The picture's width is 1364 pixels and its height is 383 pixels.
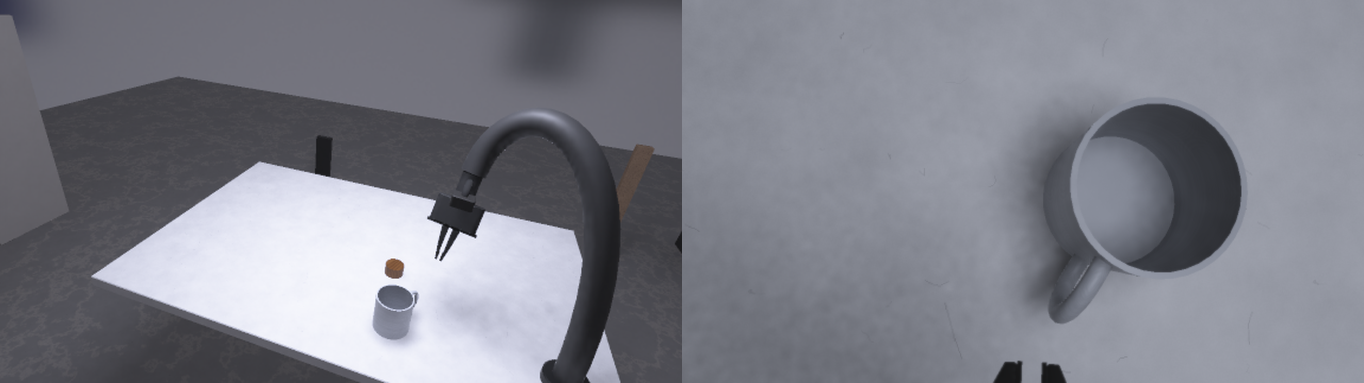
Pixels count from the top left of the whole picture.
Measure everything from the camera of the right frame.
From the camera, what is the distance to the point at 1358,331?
33.9cm

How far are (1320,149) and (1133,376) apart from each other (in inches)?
7.42

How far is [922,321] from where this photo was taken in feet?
1.019

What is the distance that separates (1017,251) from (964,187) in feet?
0.161

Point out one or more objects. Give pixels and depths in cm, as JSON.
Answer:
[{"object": "mug", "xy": [1142, 198], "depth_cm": 32.7}]

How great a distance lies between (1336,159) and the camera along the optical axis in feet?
1.141

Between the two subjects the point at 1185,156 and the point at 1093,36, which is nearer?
the point at 1185,156

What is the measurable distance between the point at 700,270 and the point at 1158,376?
27.1 cm

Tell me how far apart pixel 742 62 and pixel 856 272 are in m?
0.139

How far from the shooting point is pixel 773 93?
31.3 cm

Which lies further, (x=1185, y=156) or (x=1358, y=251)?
(x=1358, y=251)

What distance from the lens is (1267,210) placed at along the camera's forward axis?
13.37 inches

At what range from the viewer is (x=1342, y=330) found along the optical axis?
33.8 cm

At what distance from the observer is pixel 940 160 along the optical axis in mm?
320

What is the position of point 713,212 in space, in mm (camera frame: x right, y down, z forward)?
(-175, 12, 304)

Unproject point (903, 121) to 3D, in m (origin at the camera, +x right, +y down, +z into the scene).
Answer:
(-0.071, -0.042, 0.320)

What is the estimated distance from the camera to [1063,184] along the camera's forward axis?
0.257m

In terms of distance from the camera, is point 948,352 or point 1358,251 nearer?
point 948,352
